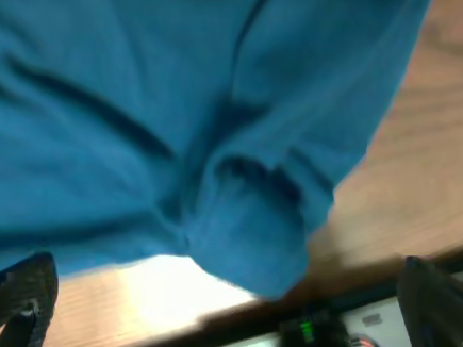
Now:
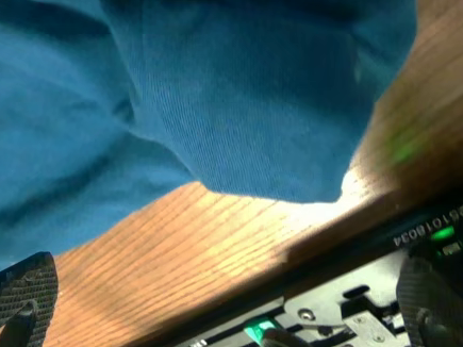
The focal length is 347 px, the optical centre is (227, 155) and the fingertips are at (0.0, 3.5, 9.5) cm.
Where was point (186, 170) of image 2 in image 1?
[176, 248]
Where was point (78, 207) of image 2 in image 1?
[76, 250]
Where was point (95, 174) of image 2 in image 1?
[103, 231]
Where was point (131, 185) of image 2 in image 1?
[129, 247]
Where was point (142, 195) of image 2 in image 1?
[132, 255]
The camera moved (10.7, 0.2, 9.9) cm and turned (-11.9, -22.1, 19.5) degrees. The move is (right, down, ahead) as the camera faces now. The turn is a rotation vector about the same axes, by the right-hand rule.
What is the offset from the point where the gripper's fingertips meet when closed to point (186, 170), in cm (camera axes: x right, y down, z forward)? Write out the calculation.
In image 1: (176, 248)
Lens distortion: small
Corrected for the turn = (176, 248) rotated by (11.9, 22.1, -19.5) degrees = (331, 165)
Shift in x = 331 - 186 = 145 px
Pixels from centre = 331 - 227 = 104 px
Depth = (focal length · move right - pixels from centre · move ahead) / shift = (347 · 10.7 - 104 · 9.9) / 145 = (3712.9 - 1029.6) / 145 = 2683.3 / 145 = 18.5 cm
Right of the camera = (x - centre x) · depth / focal length = (186 - 227) · 18.5 / 347 = -2.2 cm
Down from the camera = (y - centre y) · depth / focal length = (170 - 155) · 18.5 / 347 = 0.8 cm
From the fingertips = (right, down, depth) - fingertips = (-2.2, 0.8, 18.5) - (0.0, 3.5, 9.5) = (-2.2, -2.7, 9.0) cm
Is that point where the fingertips would close? no
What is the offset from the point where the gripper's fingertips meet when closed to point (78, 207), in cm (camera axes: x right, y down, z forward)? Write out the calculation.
In image 1: (76, 250)
Lens distortion: small
Corrected for the turn = (76, 250) rotated by (11.9, 22.1, -19.5) degrees = (243, 191)
Shift in x = 243 - 78 = 165 px
Pixels from centre = 243 - 227 = 16 px
Depth = (focal length · move right - pixels from centre · move ahead) / shift = (347 · 10.7 - 16 · 9.9) / 165 = (3712.9 - 158.4) / 165 = 3554.5 / 165 = 21.5 cm
Right of the camera = (x - centre x) · depth / focal length = (78 - 227) · 21.5 / 347 = -9.2 cm
Down from the camera = (y - centre y) · depth / focal length = (207 - 155) · 21.5 / 347 = 3.2 cm
From the fingertips = (right, down, depth) - fingertips = (-9.2, 3.2, 21.5) - (0.0, 3.5, 9.5) = (-9.2, -0.3, 12.0) cm
Is that point where the fingertips would close? no
